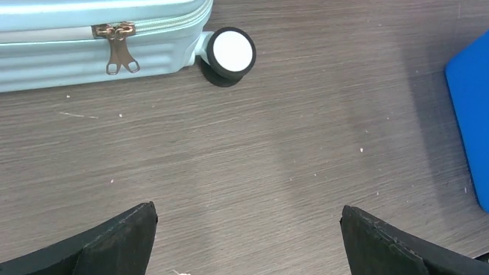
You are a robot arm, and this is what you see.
If the luggage and the caster wheel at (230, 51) swapped places, on which side of the luggage would the caster wheel then be in the image, right or left?
Answer:
left
In the picture, if the caster wheel slid a little to the right, would the sideways gap between the caster wheel and the luggage widen?
Answer:
yes
Suppose a depth sensor read the luggage as exactly as far away as the caster wheel, and the reading for the caster wheel was accurate. Was the reading for the luggage too high or too low?
Answer:
too high
